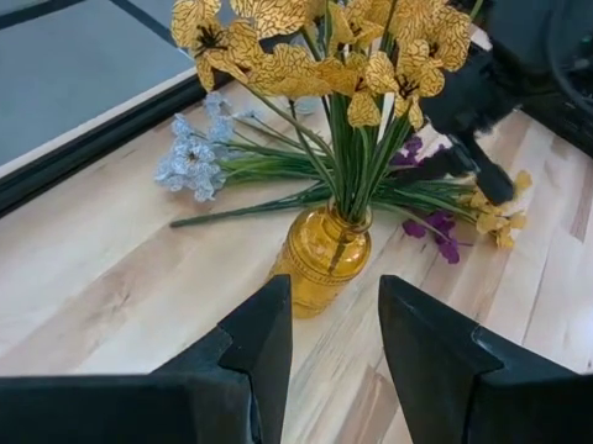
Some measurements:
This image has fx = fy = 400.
<question>What's the distance between the surface at x=412, y=397 and the surface at x=198, y=142 in centimeters? Just the number.</question>
<answer>34.0</answer>
<question>Which object lies further away from the lens, the surface at x=475, y=212 or the surface at x=85, y=149?</question>
<answer>surface at x=475, y=212</answer>
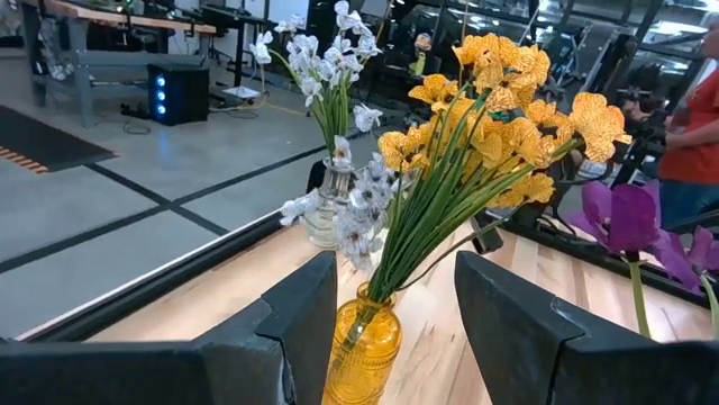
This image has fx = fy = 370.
<question>What's the distance between the surface at x=235, y=160 and the surface at x=143, y=54 in centimeters? Just the number.</question>
<answer>135.7</answer>
<question>Which object lies further away from the lens, the surface at x=198, y=151 or the surface at x=158, y=194?</question>
<answer>surface at x=198, y=151</answer>
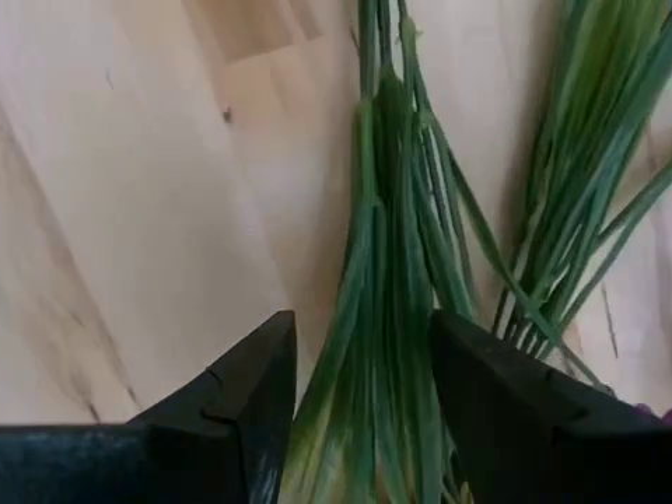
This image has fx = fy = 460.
<question>What's the distance between the surface at x=623, y=339 and the surface at x=402, y=464 in centimeters? Just the number.</question>
<answer>10.0</answer>
<question>Which object lies further away from the lens, the surface at x=640, y=73 or the surface at x=53, y=202?</question>
<answer>surface at x=640, y=73</answer>
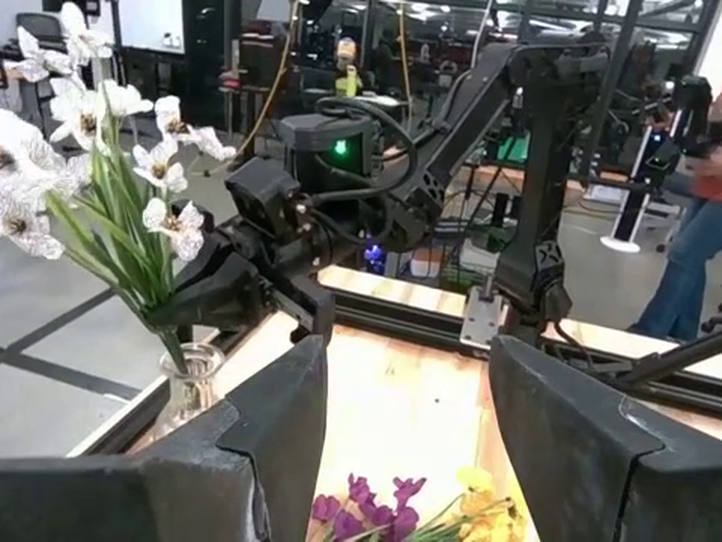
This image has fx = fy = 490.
<question>What's the distance between the surface at x=617, y=481 and the surface at x=510, y=261 in centimeters? Just the number.</question>
<answer>58.7</answer>
<question>Which object lies further away from the lens, the surface at x=617, y=481 or the surface at x=467, y=303?</question>
<answer>surface at x=467, y=303</answer>
